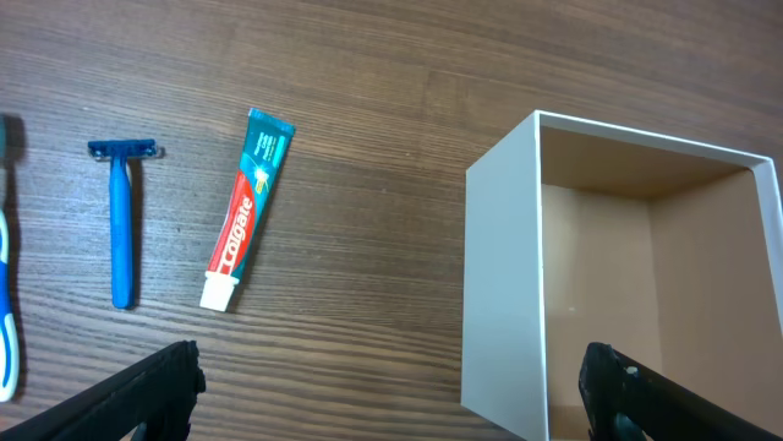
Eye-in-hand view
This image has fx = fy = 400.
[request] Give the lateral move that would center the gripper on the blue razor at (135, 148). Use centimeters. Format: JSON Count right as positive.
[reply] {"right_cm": -17.5}
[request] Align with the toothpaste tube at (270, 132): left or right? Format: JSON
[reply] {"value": "left"}
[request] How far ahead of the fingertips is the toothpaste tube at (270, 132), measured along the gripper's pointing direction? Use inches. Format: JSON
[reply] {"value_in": 8.6}
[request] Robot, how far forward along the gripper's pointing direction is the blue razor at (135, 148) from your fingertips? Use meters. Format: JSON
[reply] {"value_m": 0.192}
